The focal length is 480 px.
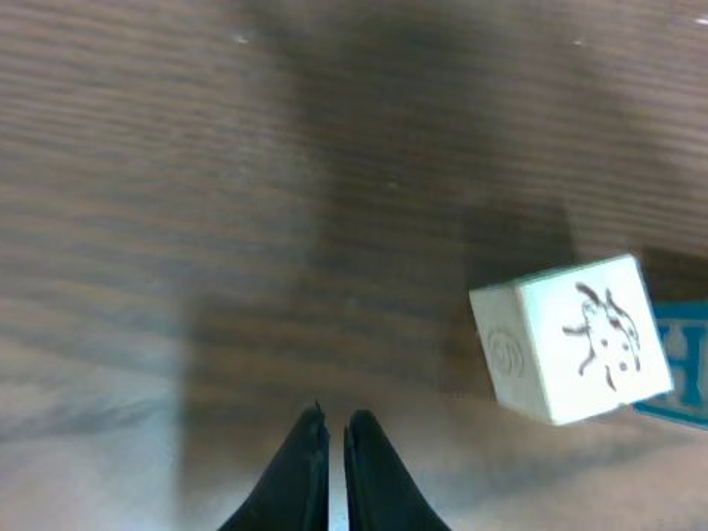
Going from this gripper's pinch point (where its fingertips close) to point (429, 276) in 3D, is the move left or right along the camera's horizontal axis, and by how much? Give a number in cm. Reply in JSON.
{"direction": "right", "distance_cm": 2.5}

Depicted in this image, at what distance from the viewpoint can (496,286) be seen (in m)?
0.121

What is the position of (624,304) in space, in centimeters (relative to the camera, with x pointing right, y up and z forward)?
(5.9, -0.9, 10.6)

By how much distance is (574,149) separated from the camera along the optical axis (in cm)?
14.2

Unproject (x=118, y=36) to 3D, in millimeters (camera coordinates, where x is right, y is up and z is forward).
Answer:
(-64, 62, 126)

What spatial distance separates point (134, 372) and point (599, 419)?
126 millimetres

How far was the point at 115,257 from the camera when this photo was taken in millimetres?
121

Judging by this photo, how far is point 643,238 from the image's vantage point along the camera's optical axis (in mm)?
142

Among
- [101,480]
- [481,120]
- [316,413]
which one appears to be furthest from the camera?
[481,120]

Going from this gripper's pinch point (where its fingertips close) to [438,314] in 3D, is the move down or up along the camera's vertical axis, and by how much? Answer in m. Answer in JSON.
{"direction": "up", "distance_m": 0.021}

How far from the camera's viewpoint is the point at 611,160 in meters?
0.144

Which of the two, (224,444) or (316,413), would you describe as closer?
(316,413)

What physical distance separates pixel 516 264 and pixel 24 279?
5.13 inches

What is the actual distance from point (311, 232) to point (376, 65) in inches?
2.03

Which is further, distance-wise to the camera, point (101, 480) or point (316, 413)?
point (101, 480)

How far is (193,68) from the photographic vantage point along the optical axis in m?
0.128

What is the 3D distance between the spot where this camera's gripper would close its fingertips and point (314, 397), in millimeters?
30

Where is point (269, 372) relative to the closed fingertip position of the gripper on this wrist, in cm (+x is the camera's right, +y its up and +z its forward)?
(-1.8, 0.6, 2.8)

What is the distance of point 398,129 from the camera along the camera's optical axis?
13.5 cm

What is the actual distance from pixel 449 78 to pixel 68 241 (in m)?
0.113

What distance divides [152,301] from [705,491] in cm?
16.1

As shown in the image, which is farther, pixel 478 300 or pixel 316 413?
pixel 478 300

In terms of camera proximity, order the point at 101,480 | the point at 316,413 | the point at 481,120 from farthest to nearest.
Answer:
the point at 481,120, the point at 101,480, the point at 316,413

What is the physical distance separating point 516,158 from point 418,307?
0.171 feet

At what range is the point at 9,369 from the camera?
11.4 centimetres

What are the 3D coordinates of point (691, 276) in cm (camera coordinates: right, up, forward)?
(9.9, -0.3, 14.3)

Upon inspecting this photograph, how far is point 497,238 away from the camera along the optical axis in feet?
0.446
